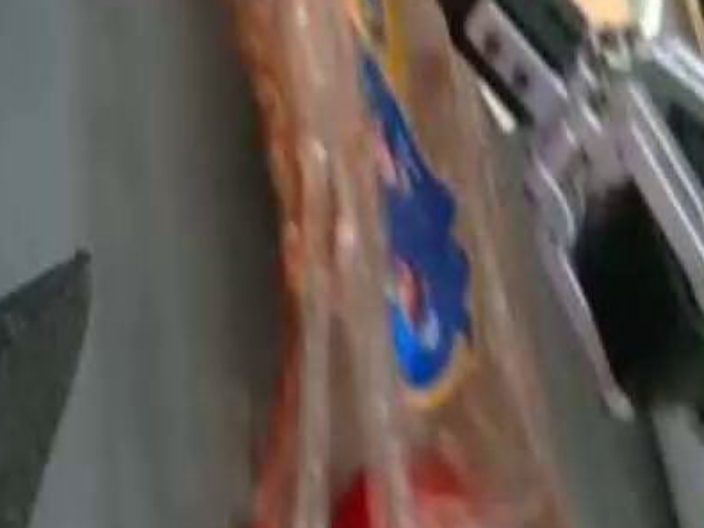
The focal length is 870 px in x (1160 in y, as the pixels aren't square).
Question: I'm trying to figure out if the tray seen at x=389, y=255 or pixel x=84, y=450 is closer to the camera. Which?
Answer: pixel x=84, y=450

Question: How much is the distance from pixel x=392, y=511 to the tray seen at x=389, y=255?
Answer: 1.7 in

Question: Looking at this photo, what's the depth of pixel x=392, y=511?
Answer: 6.2 in

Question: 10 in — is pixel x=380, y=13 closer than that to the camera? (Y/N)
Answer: Y

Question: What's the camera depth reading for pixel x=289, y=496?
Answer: 6.3 in

